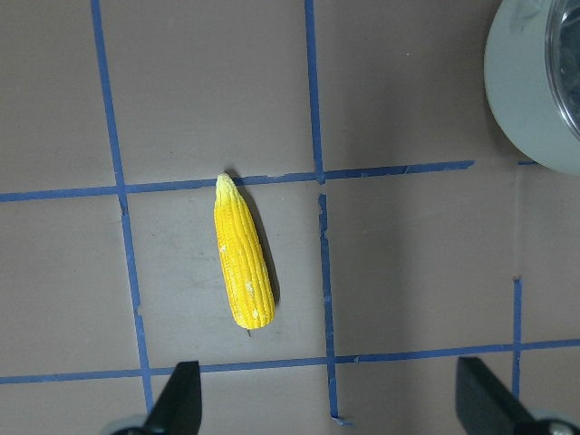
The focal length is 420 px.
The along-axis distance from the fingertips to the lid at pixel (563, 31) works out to 22.3 cm.
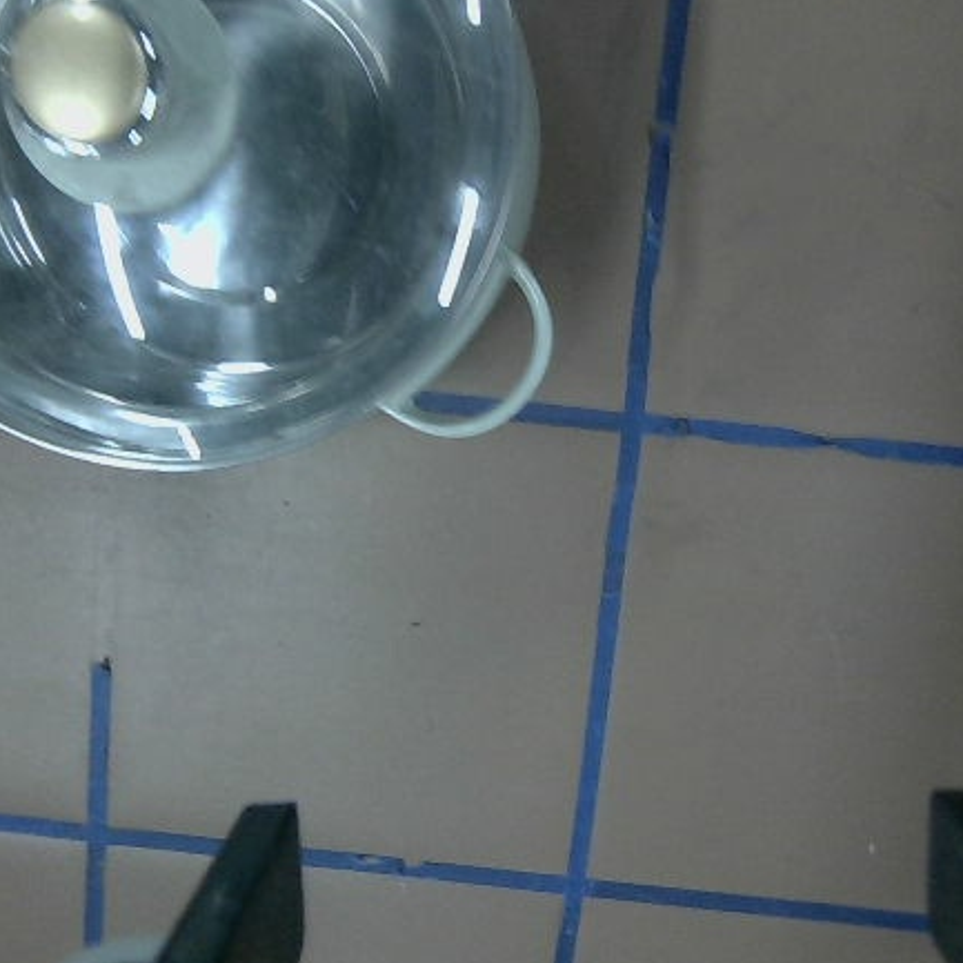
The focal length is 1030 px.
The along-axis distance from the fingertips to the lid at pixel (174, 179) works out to 15.5 cm.
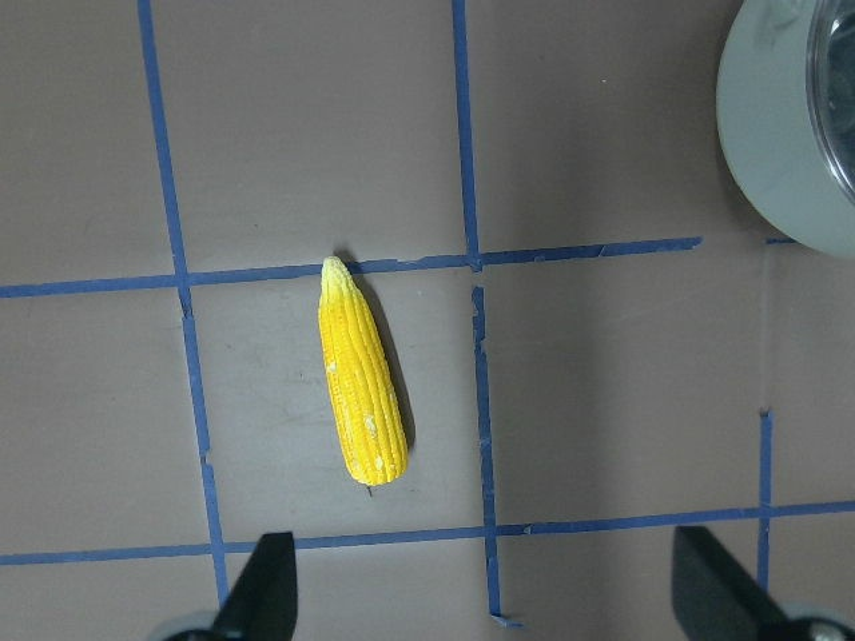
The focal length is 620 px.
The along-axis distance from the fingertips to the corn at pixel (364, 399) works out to 33.3 cm.
